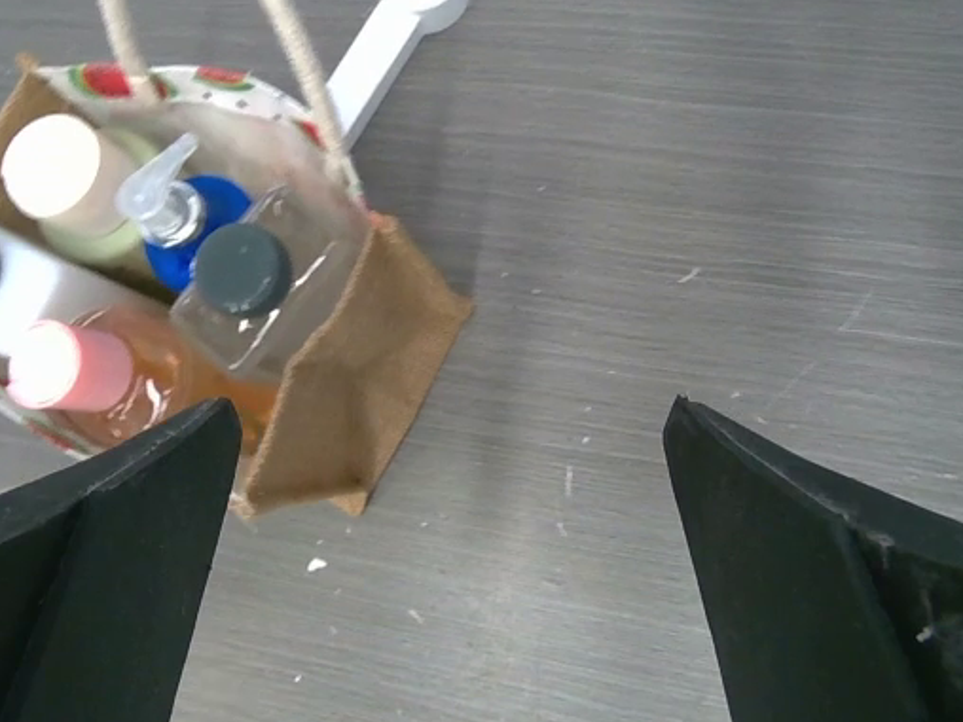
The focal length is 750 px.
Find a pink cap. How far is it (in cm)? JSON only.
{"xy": [63, 366], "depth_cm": 25.2}
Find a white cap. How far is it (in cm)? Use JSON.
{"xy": [63, 171], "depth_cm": 32.6}
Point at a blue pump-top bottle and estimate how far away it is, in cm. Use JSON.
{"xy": [177, 213], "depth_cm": 30.1}
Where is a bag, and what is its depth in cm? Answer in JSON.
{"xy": [359, 383], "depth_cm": 36.2}
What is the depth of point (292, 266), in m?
0.287
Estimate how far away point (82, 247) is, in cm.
35.1
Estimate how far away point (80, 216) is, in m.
0.332
